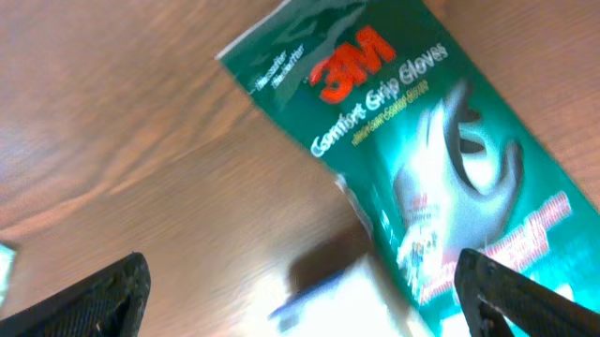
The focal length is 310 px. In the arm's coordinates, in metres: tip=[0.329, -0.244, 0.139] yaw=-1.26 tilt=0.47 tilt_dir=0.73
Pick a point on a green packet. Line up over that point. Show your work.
Green packet: pixel (352, 68)
Spot straight below the gripper: (336, 212)
Error right in the image ≈ 0.014 m
Error up in the image ≈ 0.103 m
Image right, in the arm's axes = (cos(yaw), sin(yaw)) = (cos(-1.26), sin(-1.26)) = (0.306, -0.952)
Image up, in the arm's axes = (-sin(yaw), cos(yaw)) = (0.952, 0.306)
Move = error right * image right + error up * image up = 0.014 * (0.306, -0.952) + 0.103 * (0.952, 0.306) = (0.102, 0.018) m
Goal = tip + move = (0.329, -0.244) + (0.102, 0.018) = (0.431, -0.226) m
Length of the move = sqrt(0.102^2 + 0.018^2) = 0.104 m
Lined up before moving (within 0.02 m)? 0.104 >= 0.02, so no
